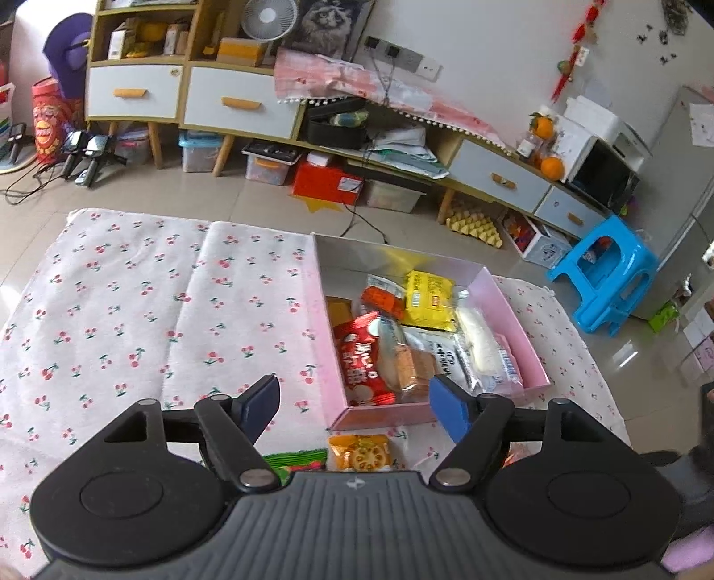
i need the depth for pixel 312,39
Round it. Say it as you would aloud. Answer: Eighty-nine centimetres
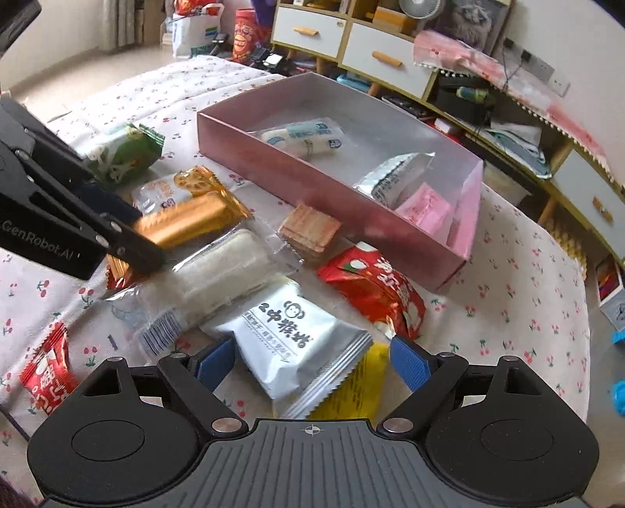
i need the depth for pixel 250,289
Round it. Say it as you would aloud. Answer: Seventeen centimetres
